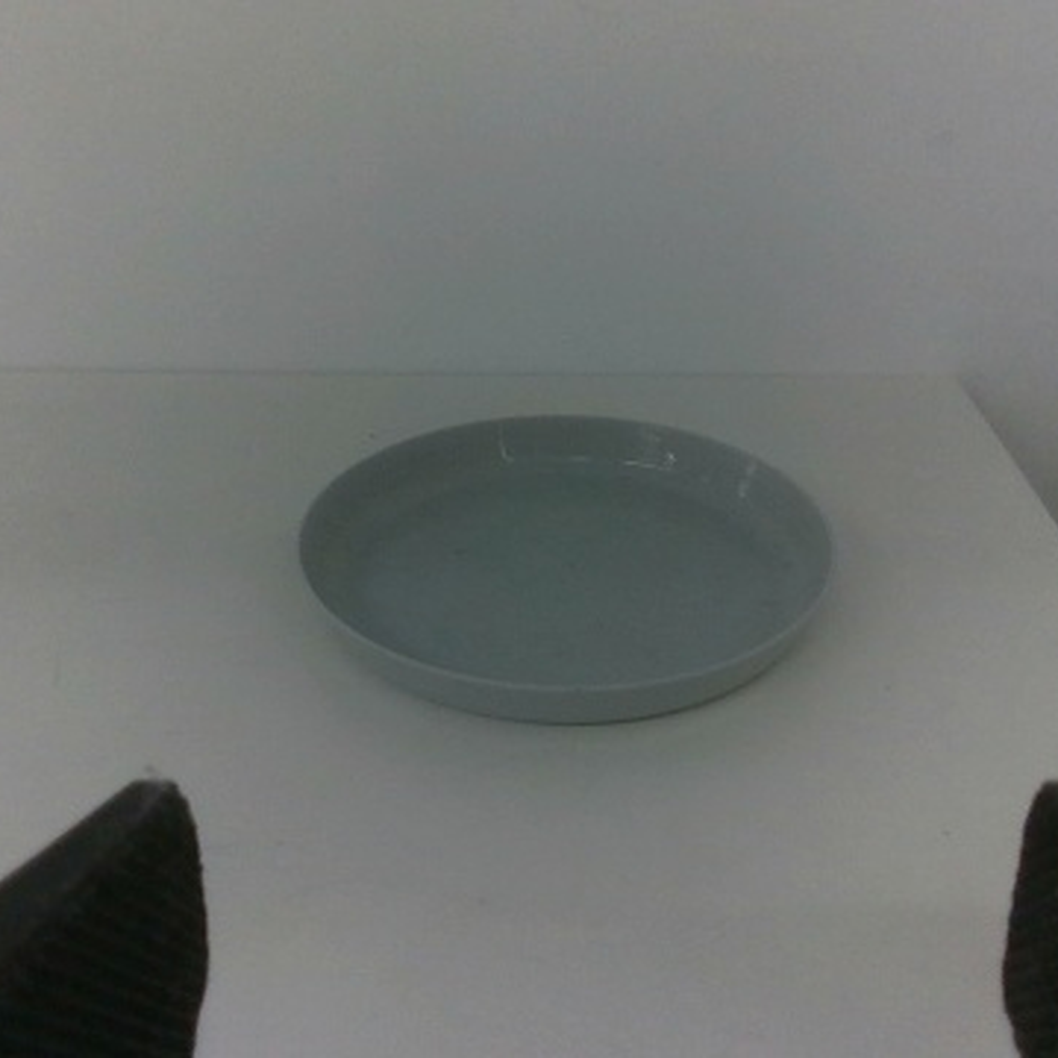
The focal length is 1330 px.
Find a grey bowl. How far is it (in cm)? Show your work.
Location: (568, 568)
Edges: (304, 570), (827, 570)
Span in pixels = 827 - 304 = 523 px
Real span ~ 18.1 cm
Depth = focal length * real span / span in pixels = 1330 * 18.1 / 523 = 46.0 cm
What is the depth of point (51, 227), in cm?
61.1
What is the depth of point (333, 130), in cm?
59.4
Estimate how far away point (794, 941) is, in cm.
34.0
